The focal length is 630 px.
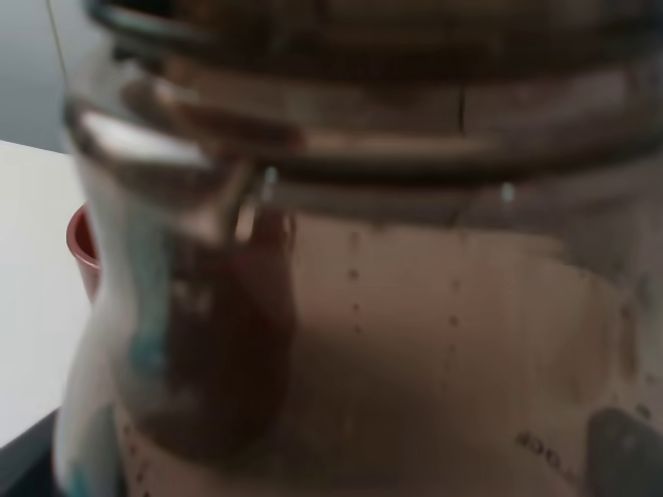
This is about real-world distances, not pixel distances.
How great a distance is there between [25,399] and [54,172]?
24.4 cm

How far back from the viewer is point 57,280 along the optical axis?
376mm

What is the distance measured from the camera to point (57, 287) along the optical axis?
0.370m

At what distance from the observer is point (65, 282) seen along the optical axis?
0.374m

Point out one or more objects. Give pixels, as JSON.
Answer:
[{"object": "bottle", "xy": [394, 343]}]

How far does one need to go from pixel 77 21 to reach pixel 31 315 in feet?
1.111

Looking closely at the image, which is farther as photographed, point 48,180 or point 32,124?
point 32,124

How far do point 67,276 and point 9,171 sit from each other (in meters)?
0.164

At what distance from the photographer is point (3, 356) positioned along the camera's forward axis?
0.322 metres

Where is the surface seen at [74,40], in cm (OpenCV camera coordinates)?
(-24.0, -19.3, 58.9)

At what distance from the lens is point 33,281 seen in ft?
1.231

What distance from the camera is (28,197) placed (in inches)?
18.10

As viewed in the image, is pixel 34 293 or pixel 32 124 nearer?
pixel 34 293

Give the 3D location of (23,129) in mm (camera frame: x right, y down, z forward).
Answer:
(-333, -129, 684)

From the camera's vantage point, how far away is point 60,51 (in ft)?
1.972

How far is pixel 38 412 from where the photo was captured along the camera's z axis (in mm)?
291

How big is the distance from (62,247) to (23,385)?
124 millimetres
